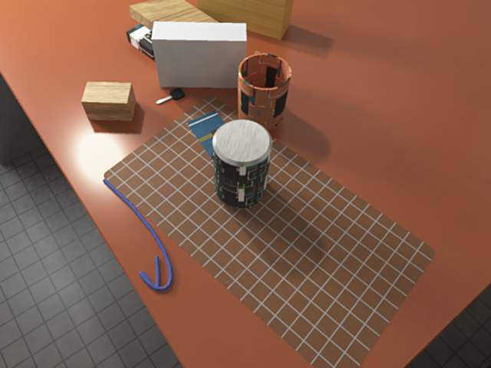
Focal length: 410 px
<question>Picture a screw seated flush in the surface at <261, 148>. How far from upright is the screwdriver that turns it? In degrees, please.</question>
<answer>Approx. 1 deg.</answer>
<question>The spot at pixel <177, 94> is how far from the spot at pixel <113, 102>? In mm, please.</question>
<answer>Approx. 111 millimetres.</answer>
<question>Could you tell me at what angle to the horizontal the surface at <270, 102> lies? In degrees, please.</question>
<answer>Approx. 89 deg.</answer>
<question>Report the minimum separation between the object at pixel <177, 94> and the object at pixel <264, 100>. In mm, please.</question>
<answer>Approx. 95 millimetres.</answer>
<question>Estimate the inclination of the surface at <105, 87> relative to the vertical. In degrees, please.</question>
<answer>Approx. 90 deg.</answer>
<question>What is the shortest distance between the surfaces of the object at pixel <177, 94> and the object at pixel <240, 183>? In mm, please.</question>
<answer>Approx. 165 millimetres.</answer>
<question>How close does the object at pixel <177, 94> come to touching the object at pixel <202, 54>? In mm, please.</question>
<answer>Approx. 4 millimetres.</answer>
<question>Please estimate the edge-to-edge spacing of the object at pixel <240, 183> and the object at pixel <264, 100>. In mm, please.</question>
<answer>Approx. 73 millimetres.</answer>
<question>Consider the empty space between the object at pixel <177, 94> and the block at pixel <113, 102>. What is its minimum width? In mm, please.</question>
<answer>Approx. 34 millimetres.</answer>
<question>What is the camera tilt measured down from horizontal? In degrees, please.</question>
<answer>Approx. 57 deg.</answer>
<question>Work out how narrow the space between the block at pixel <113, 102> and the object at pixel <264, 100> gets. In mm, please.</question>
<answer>Approx. 169 millimetres.</answer>
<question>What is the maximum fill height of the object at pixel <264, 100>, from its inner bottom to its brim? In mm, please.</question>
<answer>Approx. 87 millimetres.</answer>
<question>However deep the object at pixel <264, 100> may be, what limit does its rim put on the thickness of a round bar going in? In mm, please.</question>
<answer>Approx. 72 millimetres.</answer>
